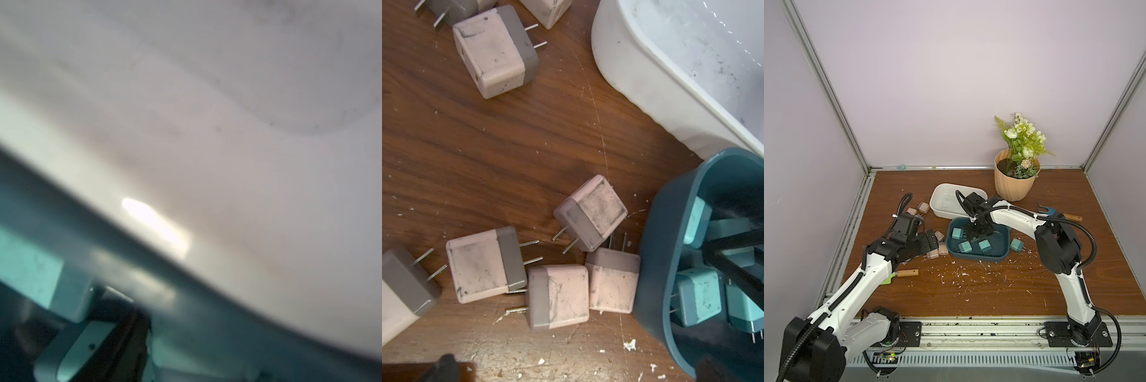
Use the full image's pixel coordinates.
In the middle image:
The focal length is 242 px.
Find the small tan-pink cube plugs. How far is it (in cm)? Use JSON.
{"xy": [486, 263], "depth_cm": 15.9}
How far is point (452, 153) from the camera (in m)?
0.177
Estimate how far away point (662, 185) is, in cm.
22.0
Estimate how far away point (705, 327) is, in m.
0.248
